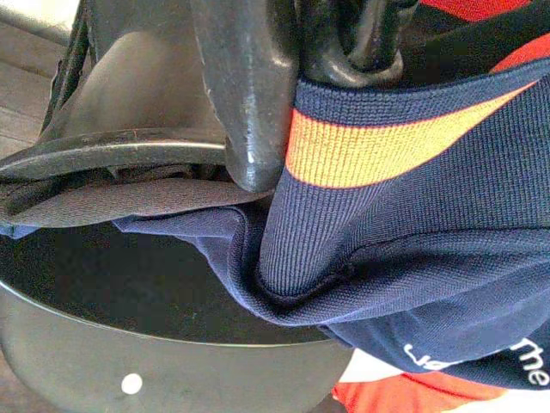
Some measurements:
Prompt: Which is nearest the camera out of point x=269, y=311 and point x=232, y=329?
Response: Point x=269, y=311

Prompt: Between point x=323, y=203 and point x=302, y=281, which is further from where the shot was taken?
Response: Point x=302, y=281

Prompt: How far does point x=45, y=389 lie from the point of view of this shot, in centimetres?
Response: 35.0 cm

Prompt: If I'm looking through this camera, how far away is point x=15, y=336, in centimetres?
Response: 33.7 cm

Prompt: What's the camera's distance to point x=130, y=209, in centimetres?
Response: 11.5 cm

